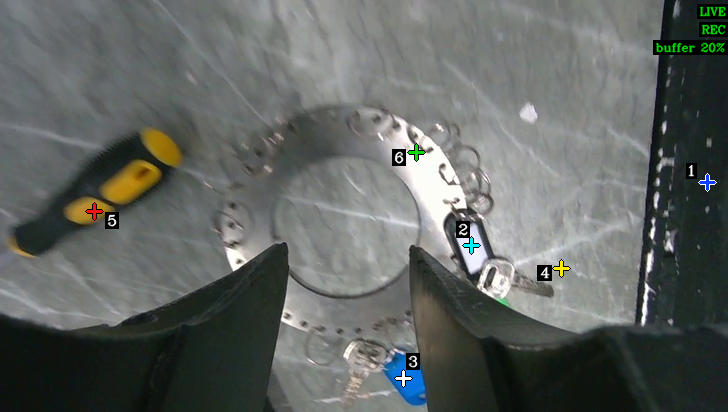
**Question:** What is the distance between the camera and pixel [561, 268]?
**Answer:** about 230 millimeters

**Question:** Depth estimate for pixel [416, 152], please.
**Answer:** about 207 millimeters

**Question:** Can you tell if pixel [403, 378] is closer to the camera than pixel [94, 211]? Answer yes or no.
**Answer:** no

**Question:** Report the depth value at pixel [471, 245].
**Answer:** about 221 millimeters

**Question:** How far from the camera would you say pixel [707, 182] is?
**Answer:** about 219 millimeters

